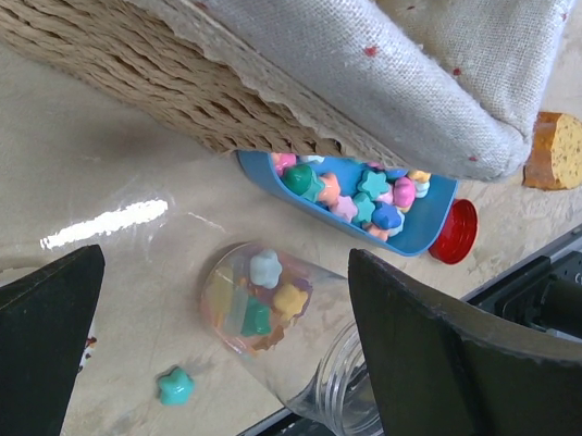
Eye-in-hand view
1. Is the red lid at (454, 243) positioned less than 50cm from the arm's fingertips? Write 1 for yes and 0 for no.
1
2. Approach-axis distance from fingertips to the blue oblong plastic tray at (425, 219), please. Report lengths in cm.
12.9
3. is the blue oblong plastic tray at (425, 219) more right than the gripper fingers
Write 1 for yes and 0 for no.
1
